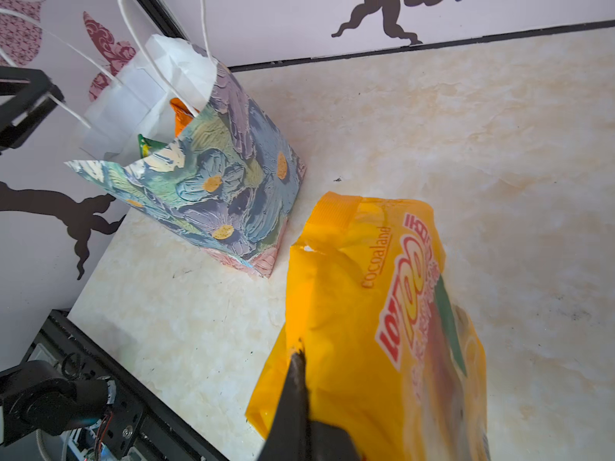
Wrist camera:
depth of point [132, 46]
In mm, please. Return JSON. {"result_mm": 651}
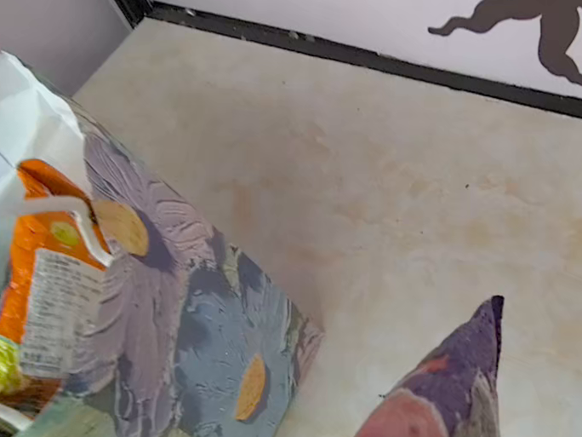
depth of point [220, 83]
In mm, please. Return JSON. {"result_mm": 689}
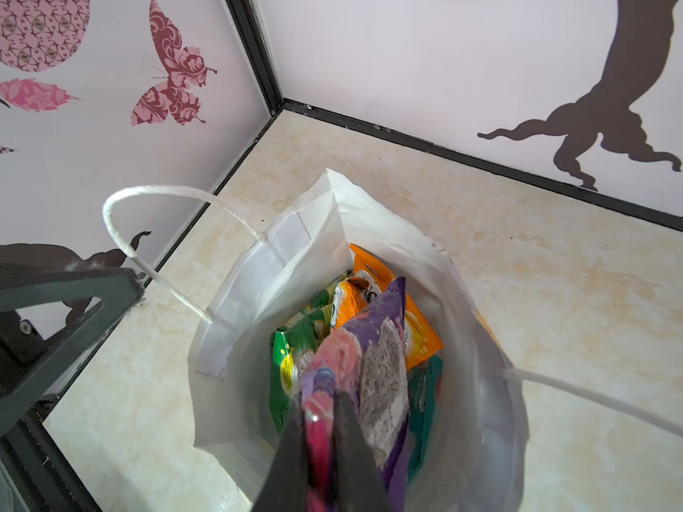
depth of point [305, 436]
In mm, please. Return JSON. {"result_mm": 75}
